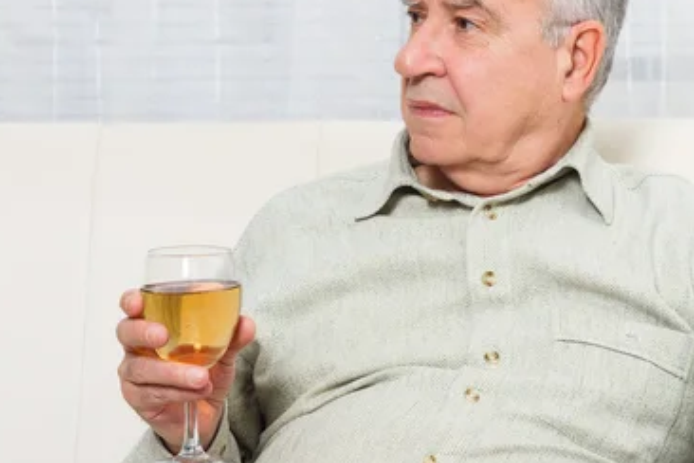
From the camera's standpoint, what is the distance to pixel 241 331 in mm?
1608

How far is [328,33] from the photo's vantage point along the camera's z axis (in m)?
2.57

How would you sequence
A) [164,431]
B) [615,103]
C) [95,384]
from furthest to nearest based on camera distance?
[615,103] > [95,384] > [164,431]

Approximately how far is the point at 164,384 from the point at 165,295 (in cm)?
12

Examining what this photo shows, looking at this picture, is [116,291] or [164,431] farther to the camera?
[116,291]

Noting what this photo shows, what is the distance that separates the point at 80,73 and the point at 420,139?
2.96ft

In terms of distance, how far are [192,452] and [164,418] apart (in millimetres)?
129

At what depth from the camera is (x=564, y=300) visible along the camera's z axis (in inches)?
73.1

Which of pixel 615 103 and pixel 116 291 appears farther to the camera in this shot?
pixel 615 103

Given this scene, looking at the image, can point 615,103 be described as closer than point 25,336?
No

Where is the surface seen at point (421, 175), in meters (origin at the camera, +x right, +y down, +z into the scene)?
(0.09, -0.07, 2.00)

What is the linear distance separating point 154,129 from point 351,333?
48 centimetres

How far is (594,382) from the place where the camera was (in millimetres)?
1806

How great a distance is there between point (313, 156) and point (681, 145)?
0.50 meters

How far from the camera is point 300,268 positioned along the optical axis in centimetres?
195

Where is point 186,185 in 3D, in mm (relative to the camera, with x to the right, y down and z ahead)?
(-217, -63, 2152)

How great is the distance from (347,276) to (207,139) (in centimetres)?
36

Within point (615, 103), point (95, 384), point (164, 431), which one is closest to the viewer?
point (164, 431)

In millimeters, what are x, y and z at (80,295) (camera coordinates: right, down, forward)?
(-354, 84, 2114)

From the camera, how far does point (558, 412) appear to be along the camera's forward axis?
5.88 ft

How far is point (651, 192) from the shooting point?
1941 mm

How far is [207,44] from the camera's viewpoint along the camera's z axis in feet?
8.57

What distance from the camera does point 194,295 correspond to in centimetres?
149
